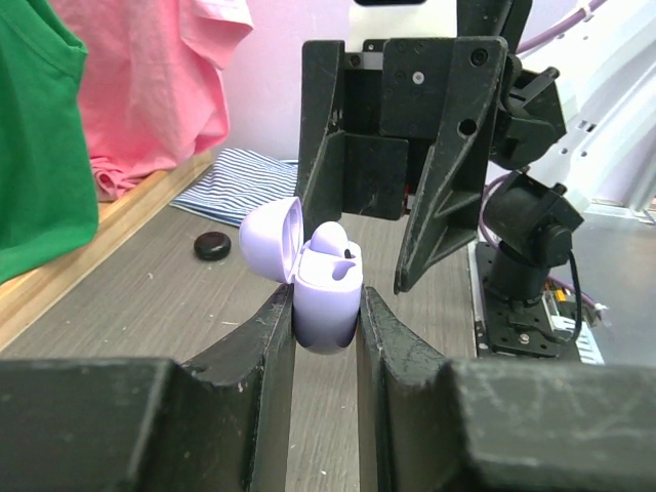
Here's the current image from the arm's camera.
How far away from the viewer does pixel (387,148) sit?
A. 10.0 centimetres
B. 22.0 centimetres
B
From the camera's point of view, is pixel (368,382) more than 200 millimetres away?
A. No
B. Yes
A
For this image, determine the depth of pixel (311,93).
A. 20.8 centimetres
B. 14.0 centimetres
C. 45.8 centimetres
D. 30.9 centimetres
A
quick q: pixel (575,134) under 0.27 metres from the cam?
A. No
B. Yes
A
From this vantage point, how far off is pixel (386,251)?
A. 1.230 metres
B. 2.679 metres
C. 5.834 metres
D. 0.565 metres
D
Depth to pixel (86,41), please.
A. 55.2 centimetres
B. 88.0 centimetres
A
